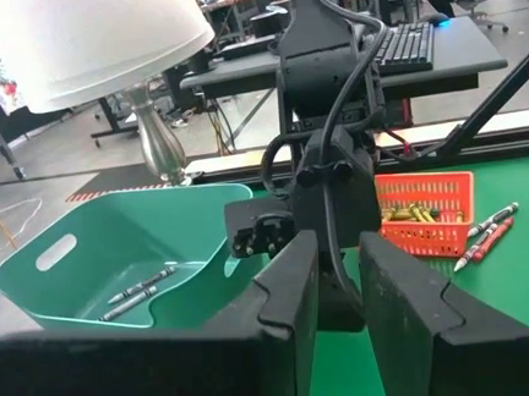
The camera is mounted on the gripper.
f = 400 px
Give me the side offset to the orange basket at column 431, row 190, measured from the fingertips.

right by 15.8 cm

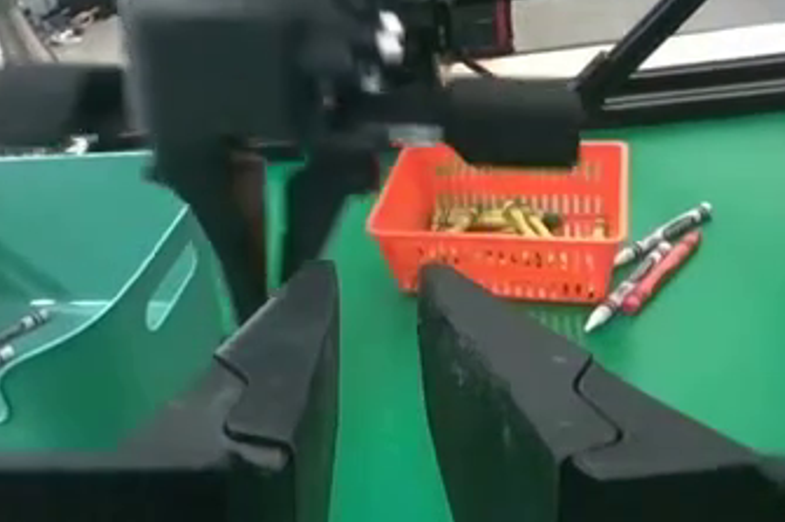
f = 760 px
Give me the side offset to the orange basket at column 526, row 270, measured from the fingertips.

right by 11.6 cm

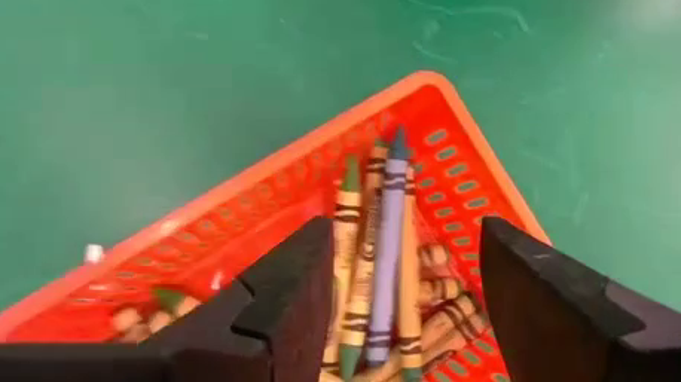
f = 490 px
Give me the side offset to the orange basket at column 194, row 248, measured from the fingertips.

left by 7.1 cm

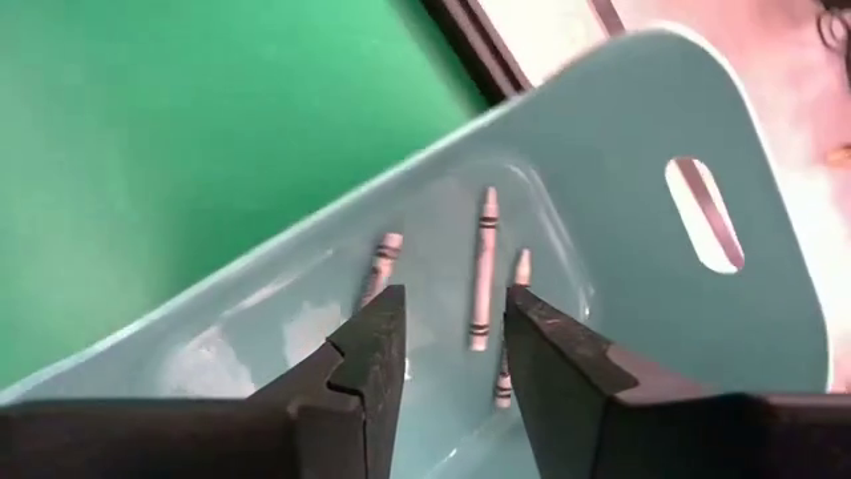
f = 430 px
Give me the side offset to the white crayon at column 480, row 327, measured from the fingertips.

right by 2.3 cm

